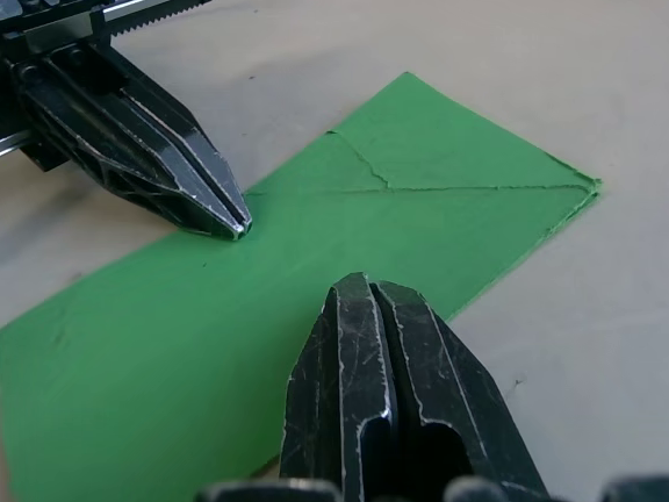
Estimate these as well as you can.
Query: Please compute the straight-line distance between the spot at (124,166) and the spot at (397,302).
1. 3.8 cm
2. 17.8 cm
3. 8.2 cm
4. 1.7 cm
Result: 3.
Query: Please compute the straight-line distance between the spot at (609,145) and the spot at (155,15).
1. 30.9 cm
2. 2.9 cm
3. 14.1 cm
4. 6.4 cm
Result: 3.
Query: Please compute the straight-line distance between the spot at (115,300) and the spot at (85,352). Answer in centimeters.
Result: 1.5 cm
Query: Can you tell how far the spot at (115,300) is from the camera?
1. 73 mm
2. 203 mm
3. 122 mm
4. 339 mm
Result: 3.
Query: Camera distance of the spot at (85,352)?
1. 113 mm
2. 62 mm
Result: 1.
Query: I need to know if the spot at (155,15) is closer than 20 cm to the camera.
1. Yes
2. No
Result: 1.
